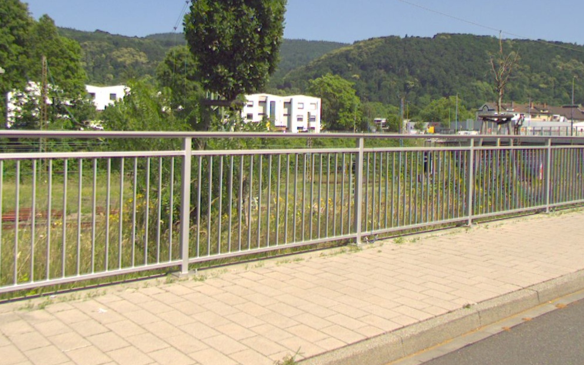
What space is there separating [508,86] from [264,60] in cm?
682

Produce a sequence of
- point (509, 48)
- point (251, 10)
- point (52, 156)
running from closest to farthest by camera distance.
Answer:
point (52, 156)
point (251, 10)
point (509, 48)

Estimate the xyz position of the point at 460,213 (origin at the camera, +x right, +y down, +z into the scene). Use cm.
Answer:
(249, 43, 895)

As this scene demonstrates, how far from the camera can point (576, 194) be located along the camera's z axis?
39.0 feet

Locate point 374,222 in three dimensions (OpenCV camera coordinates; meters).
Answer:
(1.10, 0.51, 8.02)

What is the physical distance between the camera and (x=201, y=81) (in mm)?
8032

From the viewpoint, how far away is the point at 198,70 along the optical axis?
7.99 meters

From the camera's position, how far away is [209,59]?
795 centimetres

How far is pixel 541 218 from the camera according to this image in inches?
376

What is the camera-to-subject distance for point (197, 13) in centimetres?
776

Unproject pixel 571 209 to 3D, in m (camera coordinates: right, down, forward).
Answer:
(4.84, 0.43, 10.59)

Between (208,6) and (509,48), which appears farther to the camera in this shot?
(509,48)

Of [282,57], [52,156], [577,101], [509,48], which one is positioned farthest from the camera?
[577,101]

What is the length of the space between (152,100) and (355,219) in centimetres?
353

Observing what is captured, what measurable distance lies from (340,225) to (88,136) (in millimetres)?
3812

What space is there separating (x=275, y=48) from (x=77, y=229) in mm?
3596

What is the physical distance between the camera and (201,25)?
26.5 feet

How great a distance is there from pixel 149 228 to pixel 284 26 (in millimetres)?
3268

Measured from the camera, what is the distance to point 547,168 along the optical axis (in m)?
10.3

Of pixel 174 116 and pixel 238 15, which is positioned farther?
pixel 174 116

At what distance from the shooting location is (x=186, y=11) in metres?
7.74

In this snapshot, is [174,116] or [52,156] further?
[174,116]

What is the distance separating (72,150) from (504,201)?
8.70 metres
